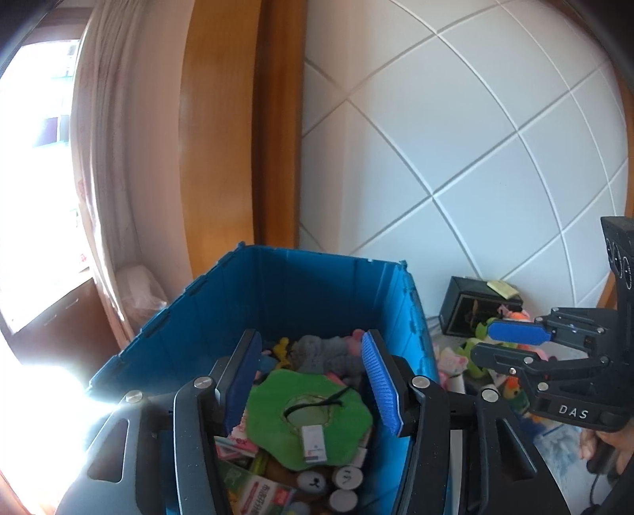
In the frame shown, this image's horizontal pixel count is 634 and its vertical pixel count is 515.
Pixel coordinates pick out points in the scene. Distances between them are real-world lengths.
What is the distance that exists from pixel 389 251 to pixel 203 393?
2.717ft

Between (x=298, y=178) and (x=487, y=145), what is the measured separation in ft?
2.139

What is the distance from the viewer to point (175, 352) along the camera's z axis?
0.344 meters

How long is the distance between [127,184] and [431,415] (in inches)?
61.26

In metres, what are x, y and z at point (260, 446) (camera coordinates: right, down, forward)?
(-0.081, 0.274, 0.304)

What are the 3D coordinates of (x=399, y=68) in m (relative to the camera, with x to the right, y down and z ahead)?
(0.278, -0.649, 0.548)

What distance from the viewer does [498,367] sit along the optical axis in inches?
4.76

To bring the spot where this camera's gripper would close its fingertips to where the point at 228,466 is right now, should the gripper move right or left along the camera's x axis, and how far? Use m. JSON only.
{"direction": "left", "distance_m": 0.135}

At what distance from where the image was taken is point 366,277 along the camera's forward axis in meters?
0.581

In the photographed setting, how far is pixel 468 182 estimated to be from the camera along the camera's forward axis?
0.648m

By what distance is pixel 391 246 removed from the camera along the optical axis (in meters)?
0.822

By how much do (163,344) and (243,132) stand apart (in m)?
0.608

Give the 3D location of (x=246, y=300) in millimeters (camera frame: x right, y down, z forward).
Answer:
(-167, 75, 598)

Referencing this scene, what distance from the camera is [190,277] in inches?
46.51

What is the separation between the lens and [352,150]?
717mm

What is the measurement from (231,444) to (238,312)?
32.1 centimetres

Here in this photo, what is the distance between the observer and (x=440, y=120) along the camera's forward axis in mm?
590

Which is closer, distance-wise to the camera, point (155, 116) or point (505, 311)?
point (505, 311)

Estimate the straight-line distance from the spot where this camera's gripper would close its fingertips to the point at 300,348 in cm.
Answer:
40.2

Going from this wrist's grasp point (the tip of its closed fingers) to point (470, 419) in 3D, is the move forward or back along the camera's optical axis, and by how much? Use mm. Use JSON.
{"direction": "back", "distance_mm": 67}

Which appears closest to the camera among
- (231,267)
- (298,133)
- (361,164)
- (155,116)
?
(231,267)

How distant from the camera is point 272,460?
319 mm

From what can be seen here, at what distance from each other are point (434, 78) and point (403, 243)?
0.598m

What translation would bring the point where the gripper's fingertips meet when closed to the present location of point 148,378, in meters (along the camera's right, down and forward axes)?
(-0.243, 0.126, 0.146)

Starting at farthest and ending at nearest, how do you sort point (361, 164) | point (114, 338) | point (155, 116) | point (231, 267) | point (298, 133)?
point (114, 338) → point (155, 116) → point (361, 164) → point (298, 133) → point (231, 267)
